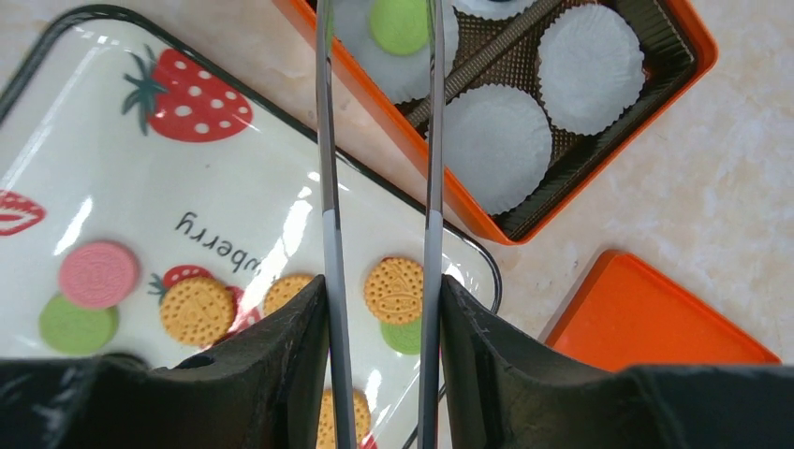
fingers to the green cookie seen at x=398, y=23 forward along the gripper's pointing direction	21.1 centimetres
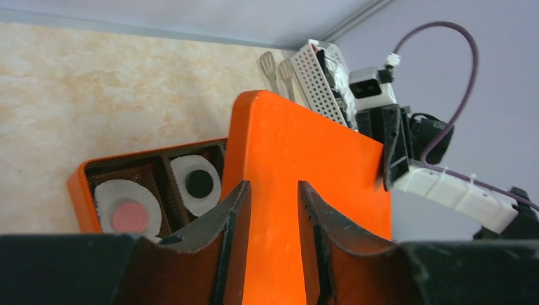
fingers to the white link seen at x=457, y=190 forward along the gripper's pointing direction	15.8 centimetres
